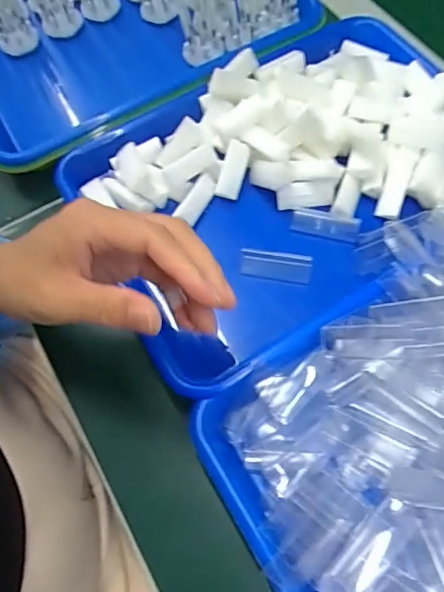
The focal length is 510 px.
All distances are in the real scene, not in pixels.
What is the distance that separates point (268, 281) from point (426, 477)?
0.586 feet

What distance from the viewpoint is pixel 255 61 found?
1.443ft

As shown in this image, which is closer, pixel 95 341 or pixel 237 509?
pixel 237 509

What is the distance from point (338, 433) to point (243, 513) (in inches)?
2.88

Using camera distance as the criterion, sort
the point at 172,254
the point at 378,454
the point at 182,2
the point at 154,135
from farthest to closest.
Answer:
1. the point at 182,2
2. the point at 154,135
3. the point at 378,454
4. the point at 172,254

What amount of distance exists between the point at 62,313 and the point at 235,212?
19.4 centimetres

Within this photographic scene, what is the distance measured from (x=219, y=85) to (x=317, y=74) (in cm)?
8.7

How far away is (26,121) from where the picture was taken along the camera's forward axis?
46.5cm

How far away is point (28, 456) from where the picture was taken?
0.41 m

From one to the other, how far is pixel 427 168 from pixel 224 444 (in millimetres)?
256

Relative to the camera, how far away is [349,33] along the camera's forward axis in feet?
1.50

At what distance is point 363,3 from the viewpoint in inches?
22.35

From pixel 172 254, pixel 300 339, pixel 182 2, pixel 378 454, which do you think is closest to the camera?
pixel 172 254

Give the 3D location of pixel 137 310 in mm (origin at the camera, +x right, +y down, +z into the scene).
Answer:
(-41, 7, 253)

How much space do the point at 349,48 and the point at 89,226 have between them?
0.32 meters

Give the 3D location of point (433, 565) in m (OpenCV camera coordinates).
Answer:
(0.113, 0.144, 0.263)

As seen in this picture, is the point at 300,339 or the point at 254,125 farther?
the point at 254,125

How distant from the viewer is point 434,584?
10.30 inches

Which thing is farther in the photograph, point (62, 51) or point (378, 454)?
point (62, 51)

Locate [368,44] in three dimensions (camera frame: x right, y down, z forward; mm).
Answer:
(135, -230, 457)

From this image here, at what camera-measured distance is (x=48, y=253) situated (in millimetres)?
274

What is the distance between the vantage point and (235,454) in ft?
1.08

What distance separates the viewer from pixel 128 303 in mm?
255
